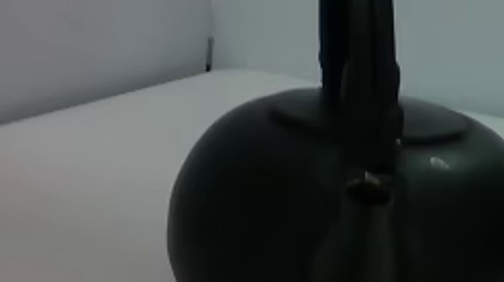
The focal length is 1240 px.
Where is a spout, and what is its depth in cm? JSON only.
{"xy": [354, 270], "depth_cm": 38.2}
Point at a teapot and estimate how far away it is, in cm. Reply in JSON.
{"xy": [354, 229], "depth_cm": 37.6}
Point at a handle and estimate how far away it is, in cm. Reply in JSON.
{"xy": [358, 43], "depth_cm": 39.1}
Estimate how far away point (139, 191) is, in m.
0.609
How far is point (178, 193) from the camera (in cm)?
43.6
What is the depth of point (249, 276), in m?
0.401
